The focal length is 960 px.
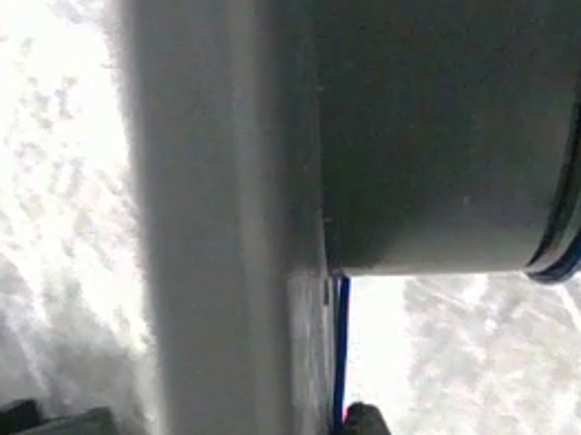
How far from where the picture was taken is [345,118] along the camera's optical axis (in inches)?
4.16

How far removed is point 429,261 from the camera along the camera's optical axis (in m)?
0.12

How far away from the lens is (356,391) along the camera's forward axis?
317 millimetres

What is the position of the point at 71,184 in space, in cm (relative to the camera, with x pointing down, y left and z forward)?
(-1.1, 7.8, 35.4)

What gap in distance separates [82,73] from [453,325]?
0.15m

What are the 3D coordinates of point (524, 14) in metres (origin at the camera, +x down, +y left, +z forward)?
(-0.021, -0.025, 0.100)

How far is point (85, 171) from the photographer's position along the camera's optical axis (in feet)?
1.15

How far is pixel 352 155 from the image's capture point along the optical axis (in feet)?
0.35

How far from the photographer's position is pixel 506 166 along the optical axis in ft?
0.36

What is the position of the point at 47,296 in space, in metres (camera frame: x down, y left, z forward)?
(0.031, 0.091, 0.369)

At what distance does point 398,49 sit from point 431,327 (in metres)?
0.21

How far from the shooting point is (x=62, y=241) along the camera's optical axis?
1.184ft

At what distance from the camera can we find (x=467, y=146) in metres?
0.11

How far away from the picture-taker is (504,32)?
10.1 cm
